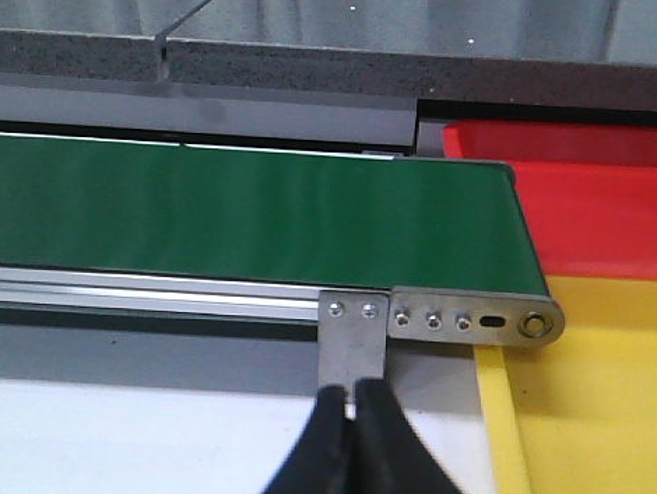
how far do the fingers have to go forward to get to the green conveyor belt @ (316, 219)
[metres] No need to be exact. 0.26 metres
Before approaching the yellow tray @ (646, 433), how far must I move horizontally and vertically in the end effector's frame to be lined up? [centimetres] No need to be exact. Right by 14 centimetres and down by 13 centimetres
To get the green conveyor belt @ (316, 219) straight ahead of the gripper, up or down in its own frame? Down
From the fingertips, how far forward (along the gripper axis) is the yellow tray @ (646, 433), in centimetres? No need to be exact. 19 centimetres
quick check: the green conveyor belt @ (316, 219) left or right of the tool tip Left
